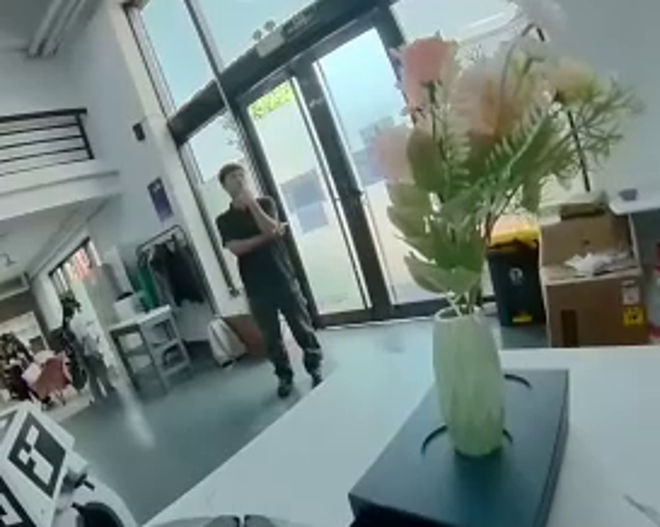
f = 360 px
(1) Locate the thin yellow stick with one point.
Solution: Not found
